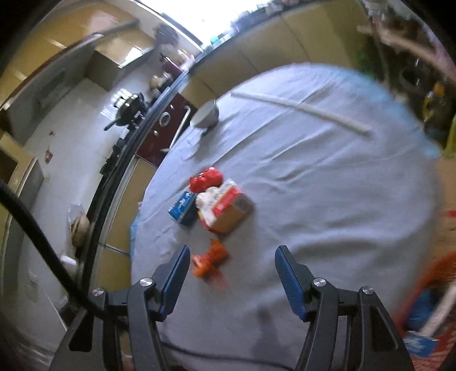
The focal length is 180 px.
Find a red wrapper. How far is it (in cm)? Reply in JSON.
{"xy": [205, 178], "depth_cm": 35.6}
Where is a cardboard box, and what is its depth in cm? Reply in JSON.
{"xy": [231, 211], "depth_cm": 27.4}
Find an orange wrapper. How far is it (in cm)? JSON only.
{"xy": [211, 258], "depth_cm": 27.5}
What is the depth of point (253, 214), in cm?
28.3
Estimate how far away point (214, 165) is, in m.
0.43
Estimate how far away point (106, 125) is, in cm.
105.6
